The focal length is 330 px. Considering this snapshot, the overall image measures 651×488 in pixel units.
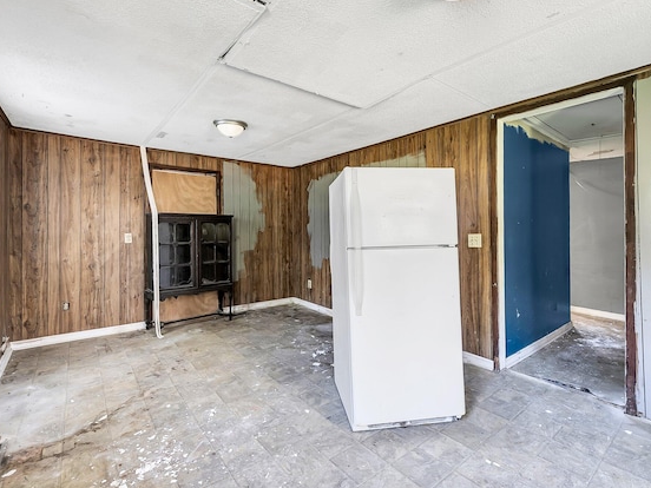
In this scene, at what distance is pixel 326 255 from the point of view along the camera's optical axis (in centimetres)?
481

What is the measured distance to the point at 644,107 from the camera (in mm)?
2043

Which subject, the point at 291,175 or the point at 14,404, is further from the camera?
the point at 291,175

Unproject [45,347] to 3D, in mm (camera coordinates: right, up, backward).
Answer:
(-2988, -1097, -3515)

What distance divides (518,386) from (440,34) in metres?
2.57

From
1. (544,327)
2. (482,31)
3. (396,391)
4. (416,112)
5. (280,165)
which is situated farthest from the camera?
(280,165)

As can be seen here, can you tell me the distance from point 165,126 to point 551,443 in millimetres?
3992

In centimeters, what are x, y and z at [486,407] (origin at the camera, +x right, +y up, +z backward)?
(113, -114, -228)

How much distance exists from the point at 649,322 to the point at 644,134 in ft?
3.93

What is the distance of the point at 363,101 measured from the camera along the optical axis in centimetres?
262

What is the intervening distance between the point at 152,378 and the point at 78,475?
1086mm

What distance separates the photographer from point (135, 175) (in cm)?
408

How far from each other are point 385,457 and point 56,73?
10.4ft

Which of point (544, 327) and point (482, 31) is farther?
point (544, 327)

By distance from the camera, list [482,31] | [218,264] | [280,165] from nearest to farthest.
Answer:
1. [482,31]
2. [218,264]
3. [280,165]

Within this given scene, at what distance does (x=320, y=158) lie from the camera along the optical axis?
4801 mm

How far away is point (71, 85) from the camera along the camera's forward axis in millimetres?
2359

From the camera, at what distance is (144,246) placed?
4.14 metres

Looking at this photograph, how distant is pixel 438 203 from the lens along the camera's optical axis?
2.06 metres

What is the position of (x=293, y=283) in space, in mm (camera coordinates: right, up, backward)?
(-545, -659, -5486)

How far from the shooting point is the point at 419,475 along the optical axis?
5.40 ft

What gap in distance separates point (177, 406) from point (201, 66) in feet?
7.57

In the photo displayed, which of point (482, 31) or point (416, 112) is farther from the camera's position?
point (416, 112)
